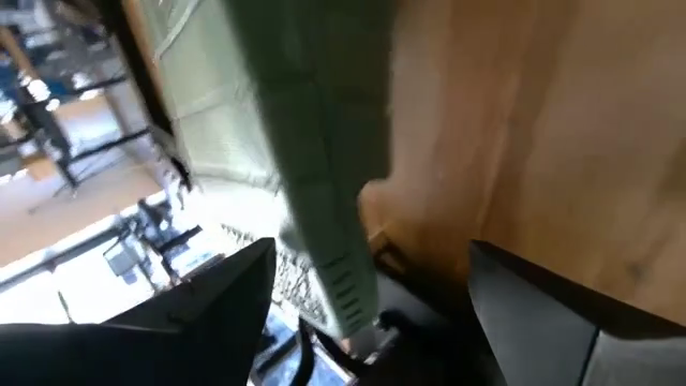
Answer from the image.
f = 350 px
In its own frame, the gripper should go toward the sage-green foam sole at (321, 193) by 1.7 cm left and 2.2 cm up.
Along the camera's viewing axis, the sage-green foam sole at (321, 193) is 10.1 cm out.
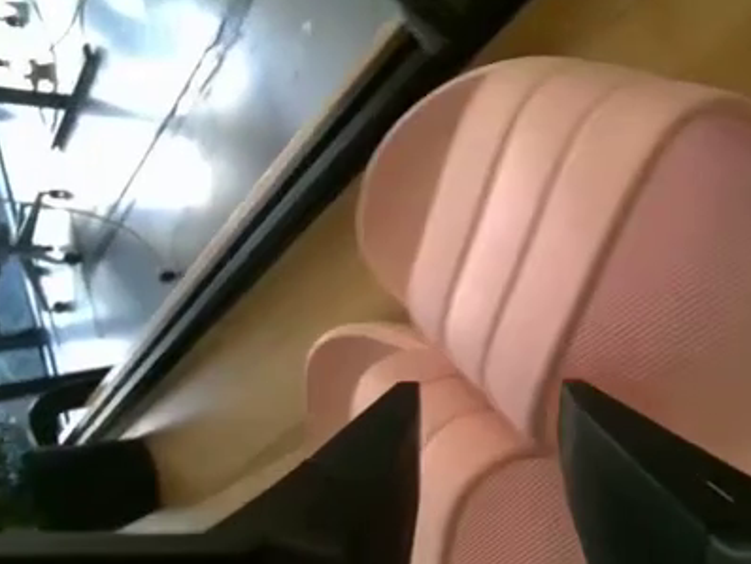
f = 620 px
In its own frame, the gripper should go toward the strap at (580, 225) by 2.6 cm right and 1.9 cm up.
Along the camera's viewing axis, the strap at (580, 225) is 15.7 cm out.
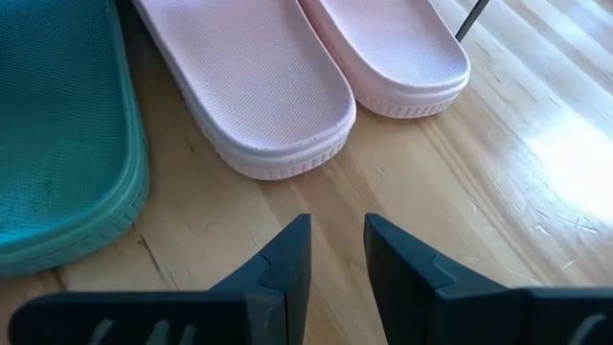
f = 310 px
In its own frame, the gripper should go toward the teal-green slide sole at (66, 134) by 11.6 cm left and 2.5 cm up.
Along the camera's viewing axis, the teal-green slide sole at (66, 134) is 13.1 cm out.
